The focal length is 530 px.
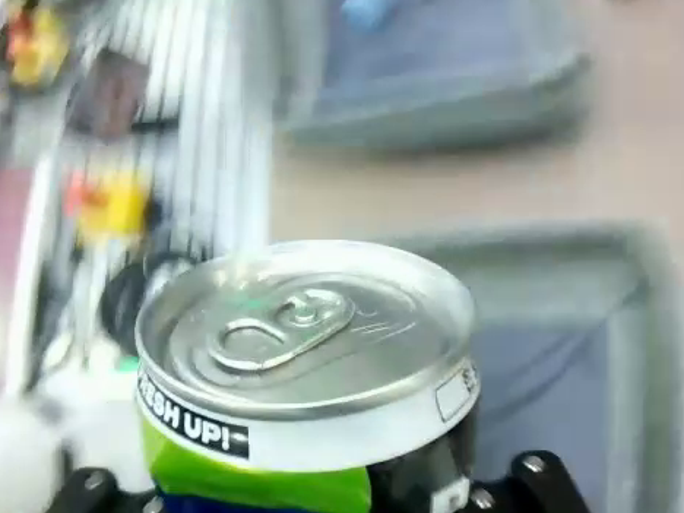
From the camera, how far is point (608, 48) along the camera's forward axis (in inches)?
13.47

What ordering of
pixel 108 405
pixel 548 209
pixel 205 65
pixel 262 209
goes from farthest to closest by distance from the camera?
pixel 205 65, pixel 108 405, pixel 262 209, pixel 548 209

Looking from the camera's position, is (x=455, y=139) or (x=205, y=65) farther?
(x=205, y=65)

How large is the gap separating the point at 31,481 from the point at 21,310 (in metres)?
0.295

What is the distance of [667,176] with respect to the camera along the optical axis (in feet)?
1.019

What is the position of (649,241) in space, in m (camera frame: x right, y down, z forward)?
(0.147, -0.009, 0.224)

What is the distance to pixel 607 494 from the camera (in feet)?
0.886

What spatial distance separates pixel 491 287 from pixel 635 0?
26.6 cm

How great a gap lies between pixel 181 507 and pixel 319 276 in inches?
2.66

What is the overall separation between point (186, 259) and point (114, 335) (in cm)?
12.0

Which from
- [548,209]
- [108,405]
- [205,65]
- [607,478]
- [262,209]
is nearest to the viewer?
[607,478]

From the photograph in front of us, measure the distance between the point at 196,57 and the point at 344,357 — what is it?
627 mm

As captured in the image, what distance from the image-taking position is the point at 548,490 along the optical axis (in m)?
0.097

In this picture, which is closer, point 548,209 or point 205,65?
point 548,209

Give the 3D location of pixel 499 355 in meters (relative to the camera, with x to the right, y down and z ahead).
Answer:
(0.097, 0.060, 0.314)

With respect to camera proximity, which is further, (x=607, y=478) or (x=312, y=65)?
(x=312, y=65)

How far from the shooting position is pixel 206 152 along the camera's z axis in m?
0.601

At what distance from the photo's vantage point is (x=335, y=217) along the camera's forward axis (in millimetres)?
375

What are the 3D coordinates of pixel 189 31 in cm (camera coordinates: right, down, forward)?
(-19.9, -30.7, 65.2)

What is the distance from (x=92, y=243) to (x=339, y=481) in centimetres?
60.8

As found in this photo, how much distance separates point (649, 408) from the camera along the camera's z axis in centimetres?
25.7

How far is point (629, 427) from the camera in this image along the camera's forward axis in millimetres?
272

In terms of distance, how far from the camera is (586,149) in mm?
332
